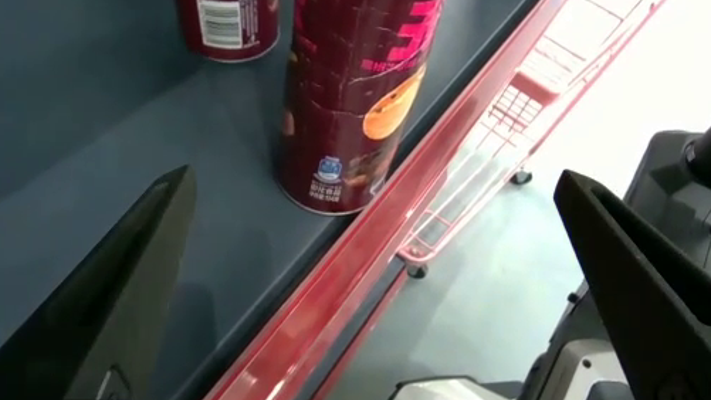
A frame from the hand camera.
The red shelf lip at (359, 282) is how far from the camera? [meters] 0.278 meters
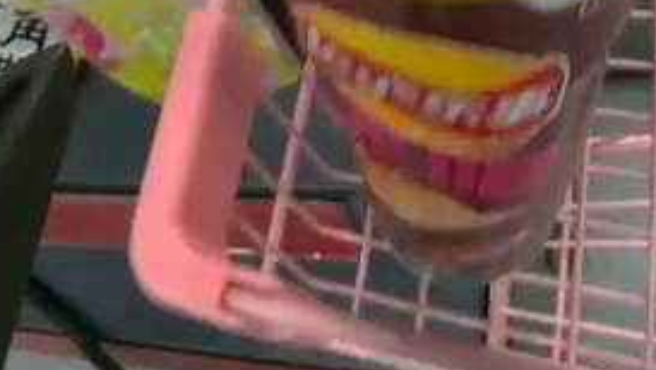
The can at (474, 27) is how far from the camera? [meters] 0.105 meters
